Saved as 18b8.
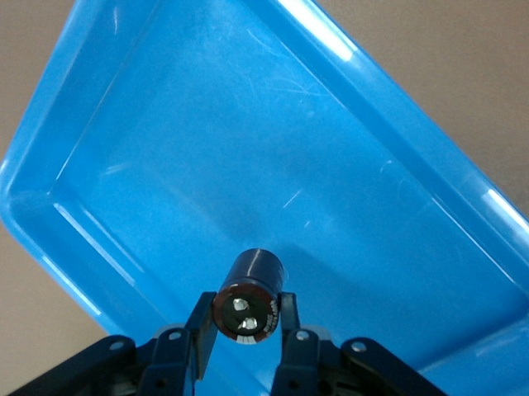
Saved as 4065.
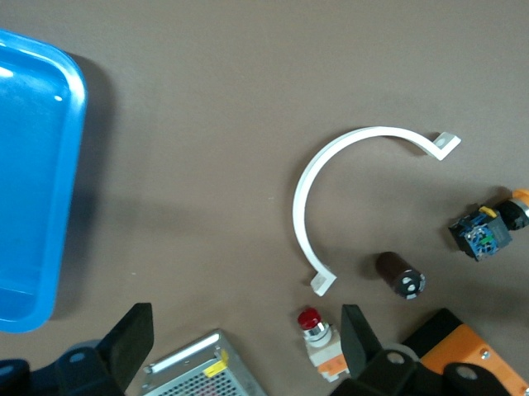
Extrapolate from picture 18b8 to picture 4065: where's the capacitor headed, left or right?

right

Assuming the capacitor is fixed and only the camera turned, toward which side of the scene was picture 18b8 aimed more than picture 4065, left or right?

right

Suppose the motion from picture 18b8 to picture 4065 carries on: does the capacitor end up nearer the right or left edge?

right

